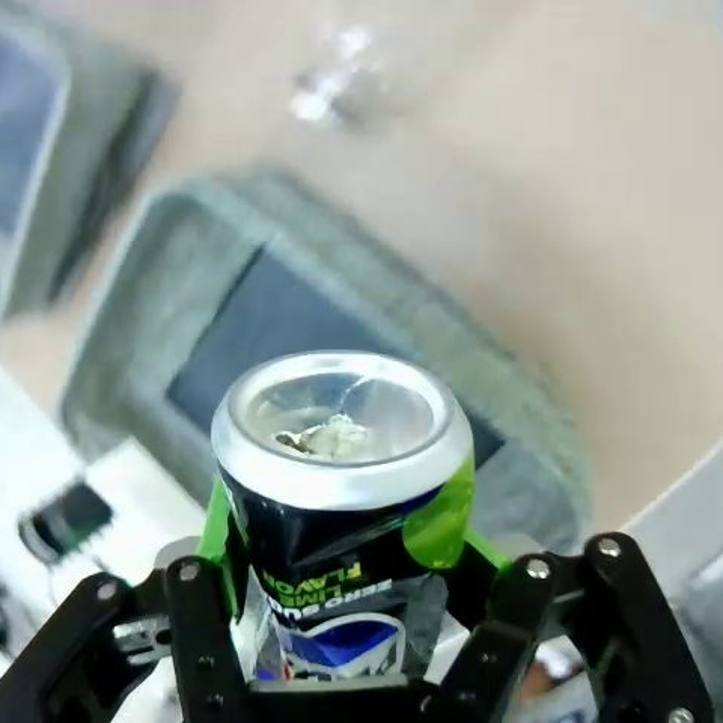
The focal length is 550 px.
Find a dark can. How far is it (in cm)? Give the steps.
Position in the image: (342, 448)
Edges: (237, 520), (470, 508)
Size in pixels = √((470 − 237)² + (520 − 508)²) = 233 px
Physical size ≈ 4.8 cm
Depth = focal length × physical size / size in pixels = 550 × 4.8 / 233 = 11.3 cm
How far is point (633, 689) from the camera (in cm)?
6.7
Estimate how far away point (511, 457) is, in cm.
31.8
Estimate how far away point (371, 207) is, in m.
0.33
